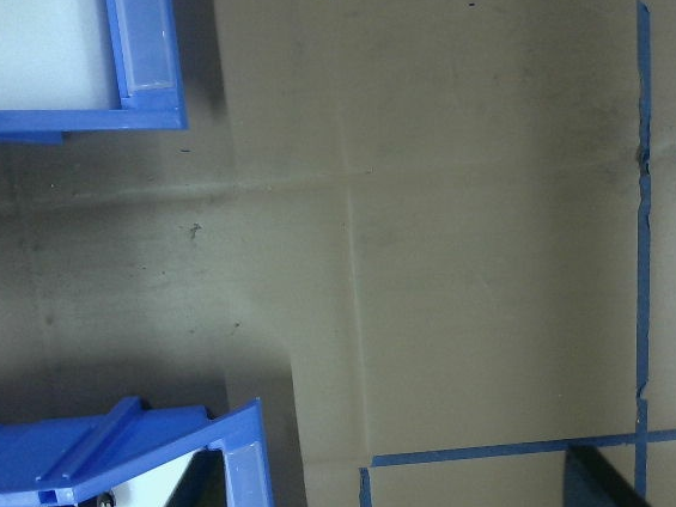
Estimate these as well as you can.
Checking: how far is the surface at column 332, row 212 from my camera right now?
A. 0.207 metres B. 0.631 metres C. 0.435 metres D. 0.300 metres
C

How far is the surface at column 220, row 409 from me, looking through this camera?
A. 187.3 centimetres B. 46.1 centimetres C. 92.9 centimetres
B

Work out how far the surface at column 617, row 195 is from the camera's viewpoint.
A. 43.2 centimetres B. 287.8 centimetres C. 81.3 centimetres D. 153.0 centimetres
A

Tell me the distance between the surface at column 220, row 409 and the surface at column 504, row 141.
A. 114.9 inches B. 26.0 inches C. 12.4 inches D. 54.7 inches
C

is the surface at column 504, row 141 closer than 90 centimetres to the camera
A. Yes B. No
A

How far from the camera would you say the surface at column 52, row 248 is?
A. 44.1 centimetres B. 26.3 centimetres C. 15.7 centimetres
A

